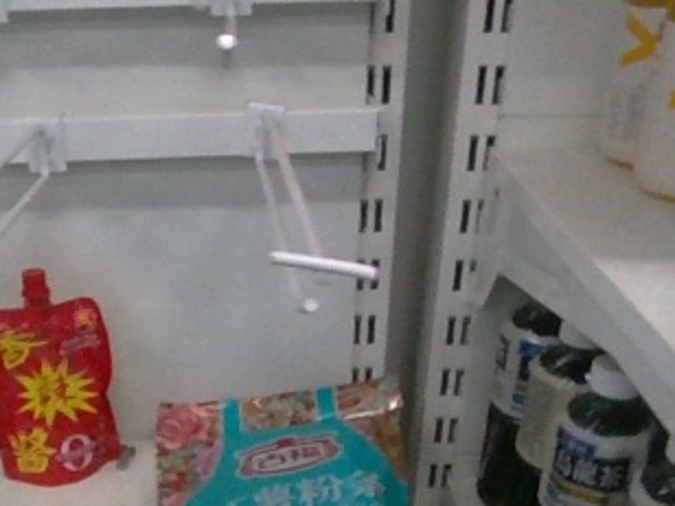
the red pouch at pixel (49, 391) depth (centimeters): 64.0
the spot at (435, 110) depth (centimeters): 69.2
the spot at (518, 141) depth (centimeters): 67.7
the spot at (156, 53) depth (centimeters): 60.9
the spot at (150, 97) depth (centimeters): 61.8
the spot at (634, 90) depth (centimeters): 61.2
